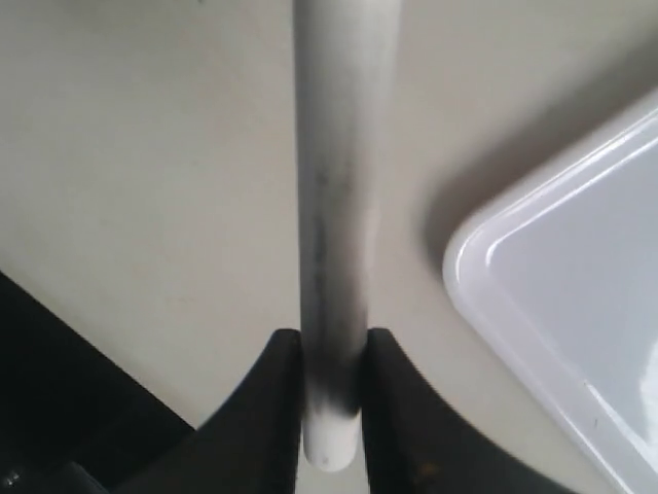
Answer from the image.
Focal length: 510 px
Of the spot at pixel (184, 191) and the spot at pixel (44, 263), the camera is closer to the spot at pixel (184, 191).
Between the spot at pixel (37, 180) and the spot at pixel (496, 30), the more distant from the lens is the spot at pixel (37, 180).
In terms of distance to the camera, between the spot at pixel (406, 309) and the spot at pixel (522, 207) the larger belongs to the spot at pixel (406, 309).
The distance separating the spot at pixel (522, 207) and the spot at pixel (496, 30) is roughly 6 centimeters.
The camera is separated from the spot at pixel (529, 422) by 23 centimeters.
